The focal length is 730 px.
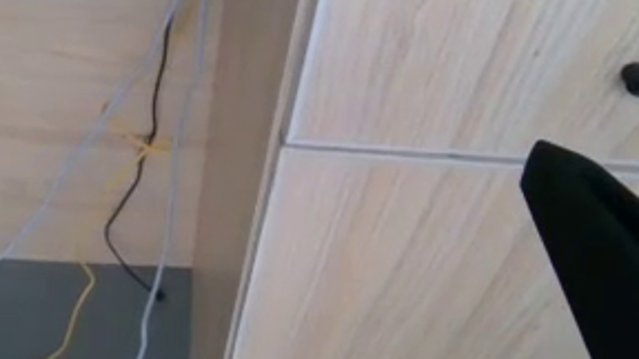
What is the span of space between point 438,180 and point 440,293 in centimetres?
8.1

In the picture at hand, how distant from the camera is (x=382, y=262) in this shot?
0.454 m

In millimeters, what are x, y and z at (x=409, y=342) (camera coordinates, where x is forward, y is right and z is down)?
(509, 60, 111)

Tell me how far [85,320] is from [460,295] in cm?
96.1

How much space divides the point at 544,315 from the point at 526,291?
3.0 cm

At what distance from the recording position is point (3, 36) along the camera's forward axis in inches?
38.48

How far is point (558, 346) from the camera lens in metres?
0.514

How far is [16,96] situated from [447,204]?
2.688 ft

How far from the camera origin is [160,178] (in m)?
1.196

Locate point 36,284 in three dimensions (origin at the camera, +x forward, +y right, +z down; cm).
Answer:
(129.7, -51.7, 19.8)

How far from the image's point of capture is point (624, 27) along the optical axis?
0.356 metres

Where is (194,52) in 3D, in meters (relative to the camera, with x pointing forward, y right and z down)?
(1.017, -0.171, -0.176)

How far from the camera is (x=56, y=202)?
4.026ft

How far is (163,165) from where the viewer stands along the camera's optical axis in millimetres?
1175

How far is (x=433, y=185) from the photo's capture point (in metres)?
0.431

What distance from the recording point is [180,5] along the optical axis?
3.155 feet
